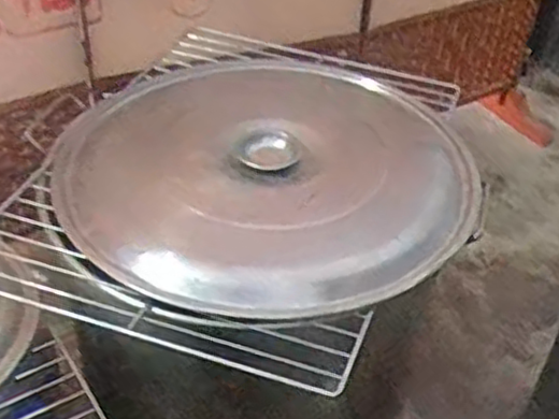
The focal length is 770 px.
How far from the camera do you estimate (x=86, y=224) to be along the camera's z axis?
90.1 cm

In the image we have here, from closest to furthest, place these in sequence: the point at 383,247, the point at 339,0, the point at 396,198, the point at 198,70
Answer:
the point at 383,247, the point at 396,198, the point at 198,70, the point at 339,0

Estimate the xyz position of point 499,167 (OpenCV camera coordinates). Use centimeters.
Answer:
(48.6, -9.4, 168.6)

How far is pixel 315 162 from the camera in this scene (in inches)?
34.51

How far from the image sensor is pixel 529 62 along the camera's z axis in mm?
1797

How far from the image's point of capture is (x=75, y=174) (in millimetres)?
890

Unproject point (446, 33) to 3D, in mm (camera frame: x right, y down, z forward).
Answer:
(338, -355, 1564)

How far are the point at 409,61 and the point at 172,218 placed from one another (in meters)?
0.826

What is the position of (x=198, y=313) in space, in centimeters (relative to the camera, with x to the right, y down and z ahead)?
(-7.6, 9.7, 72.3)

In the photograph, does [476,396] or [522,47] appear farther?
[522,47]

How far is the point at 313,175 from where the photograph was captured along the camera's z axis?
874 mm

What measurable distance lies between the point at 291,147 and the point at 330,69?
0.182 m

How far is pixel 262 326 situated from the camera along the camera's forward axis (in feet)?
2.382

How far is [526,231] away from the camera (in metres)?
1.563

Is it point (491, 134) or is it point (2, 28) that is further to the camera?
point (491, 134)

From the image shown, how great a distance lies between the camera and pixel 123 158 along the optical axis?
0.891 meters

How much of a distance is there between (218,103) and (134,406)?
15.07 inches

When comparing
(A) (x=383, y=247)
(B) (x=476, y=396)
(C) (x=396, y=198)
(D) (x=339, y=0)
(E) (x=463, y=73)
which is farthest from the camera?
(E) (x=463, y=73)

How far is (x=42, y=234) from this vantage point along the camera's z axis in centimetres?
82.1

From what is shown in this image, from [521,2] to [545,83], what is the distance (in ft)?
0.869

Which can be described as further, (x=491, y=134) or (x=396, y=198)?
(x=491, y=134)

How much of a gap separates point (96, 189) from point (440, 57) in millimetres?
917

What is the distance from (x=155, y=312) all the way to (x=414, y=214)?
0.296m
